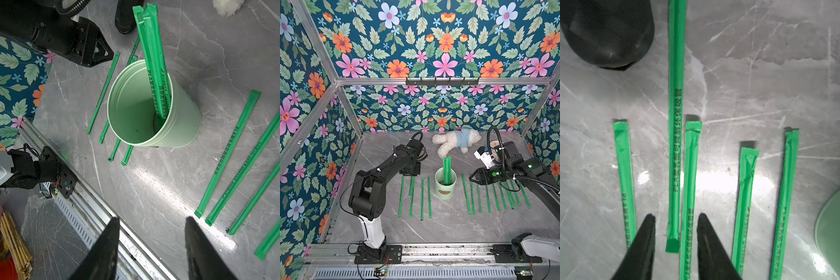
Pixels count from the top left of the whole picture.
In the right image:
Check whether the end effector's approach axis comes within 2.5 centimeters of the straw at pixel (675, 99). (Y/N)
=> N
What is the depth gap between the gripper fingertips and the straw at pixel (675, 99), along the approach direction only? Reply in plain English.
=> Measured along the approach axis, the fingertips are short of the straw at pixel (675, 99) by 7.8 centimeters.
